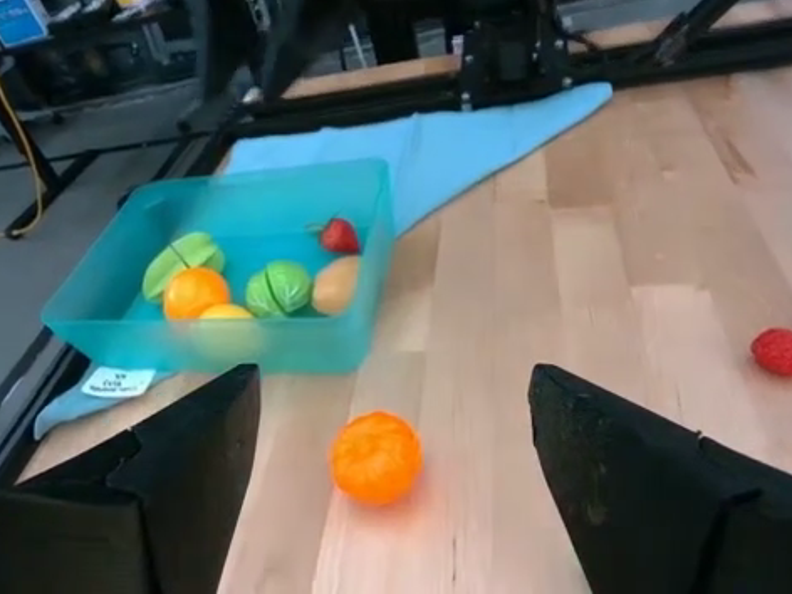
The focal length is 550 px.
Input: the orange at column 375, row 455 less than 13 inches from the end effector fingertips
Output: Yes
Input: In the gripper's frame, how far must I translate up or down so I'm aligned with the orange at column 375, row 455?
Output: Down by 4.8 inches
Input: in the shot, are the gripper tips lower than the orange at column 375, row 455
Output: No
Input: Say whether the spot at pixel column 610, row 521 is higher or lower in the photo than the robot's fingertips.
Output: Lower
